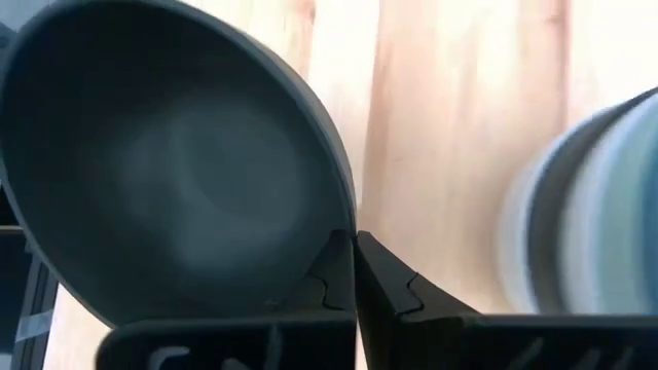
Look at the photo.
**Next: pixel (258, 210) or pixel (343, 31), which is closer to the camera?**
pixel (258, 210)

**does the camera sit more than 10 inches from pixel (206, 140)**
no

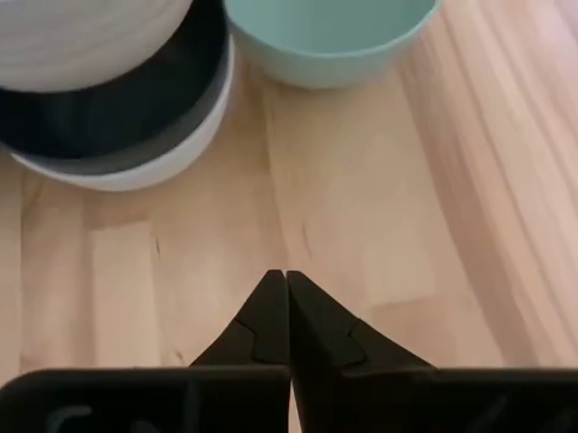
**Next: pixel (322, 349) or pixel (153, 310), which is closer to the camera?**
pixel (322, 349)

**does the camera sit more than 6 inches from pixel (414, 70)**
yes

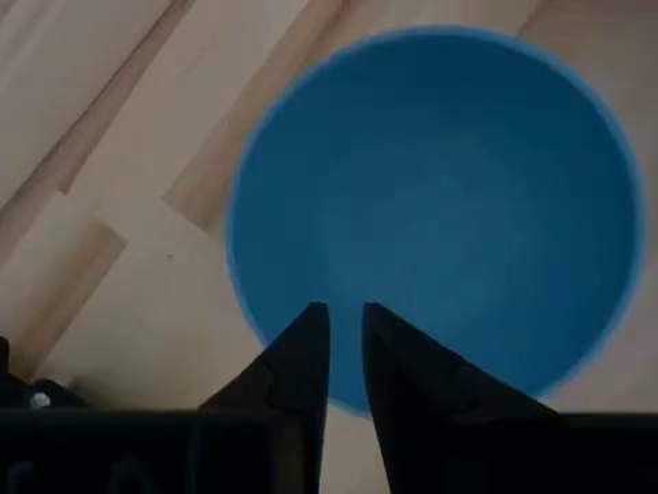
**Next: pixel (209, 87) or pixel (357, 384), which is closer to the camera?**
pixel (357, 384)

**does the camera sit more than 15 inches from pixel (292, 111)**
no

